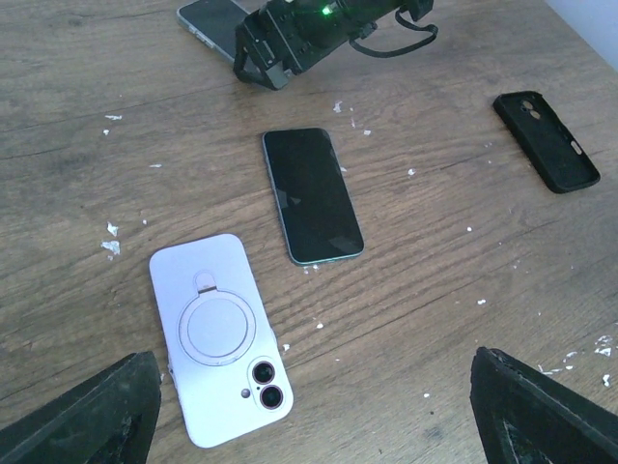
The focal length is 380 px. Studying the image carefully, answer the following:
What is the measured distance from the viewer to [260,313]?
0.976ft

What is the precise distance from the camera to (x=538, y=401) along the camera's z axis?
0.067m

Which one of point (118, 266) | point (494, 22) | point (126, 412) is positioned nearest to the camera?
point (126, 412)

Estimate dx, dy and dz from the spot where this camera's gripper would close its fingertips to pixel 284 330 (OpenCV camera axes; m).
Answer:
(-0.024, 0.042, 0.211)

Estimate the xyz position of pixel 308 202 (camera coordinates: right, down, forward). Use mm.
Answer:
(-4, -31, 357)

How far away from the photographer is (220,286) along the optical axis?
0.300 m

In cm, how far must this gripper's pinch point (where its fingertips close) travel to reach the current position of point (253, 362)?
19.7

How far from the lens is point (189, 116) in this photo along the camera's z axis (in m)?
0.385

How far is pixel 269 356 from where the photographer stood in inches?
11.19

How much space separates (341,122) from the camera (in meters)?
0.424

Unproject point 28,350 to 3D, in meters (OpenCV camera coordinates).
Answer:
(-0.200, 0.081, 0.263)

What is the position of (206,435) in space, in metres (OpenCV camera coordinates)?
(-0.072, 0.134, 0.252)

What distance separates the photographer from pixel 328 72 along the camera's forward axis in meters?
0.457

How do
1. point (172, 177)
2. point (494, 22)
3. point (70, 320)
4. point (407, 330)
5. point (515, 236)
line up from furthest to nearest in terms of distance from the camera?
point (494, 22)
point (515, 236)
point (172, 177)
point (407, 330)
point (70, 320)

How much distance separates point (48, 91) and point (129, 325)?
25.3cm

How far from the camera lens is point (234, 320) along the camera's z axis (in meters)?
0.290

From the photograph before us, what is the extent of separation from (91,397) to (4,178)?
34.1 cm

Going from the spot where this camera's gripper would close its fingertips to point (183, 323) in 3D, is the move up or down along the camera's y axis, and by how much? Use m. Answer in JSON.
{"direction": "down", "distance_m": 0.031}

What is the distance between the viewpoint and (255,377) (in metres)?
0.274

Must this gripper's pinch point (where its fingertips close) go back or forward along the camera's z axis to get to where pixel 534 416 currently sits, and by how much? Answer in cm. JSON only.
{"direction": "back", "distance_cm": 2.7}

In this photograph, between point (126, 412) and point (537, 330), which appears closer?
point (126, 412)

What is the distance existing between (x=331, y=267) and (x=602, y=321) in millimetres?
280

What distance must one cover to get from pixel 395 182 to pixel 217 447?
0.951ft

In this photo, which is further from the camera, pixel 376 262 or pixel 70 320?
pixel 376 262

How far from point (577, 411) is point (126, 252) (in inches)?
12.43

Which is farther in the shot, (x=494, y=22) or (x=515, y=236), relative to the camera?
(x=494, y=22)

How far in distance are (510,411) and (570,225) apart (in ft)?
1.414
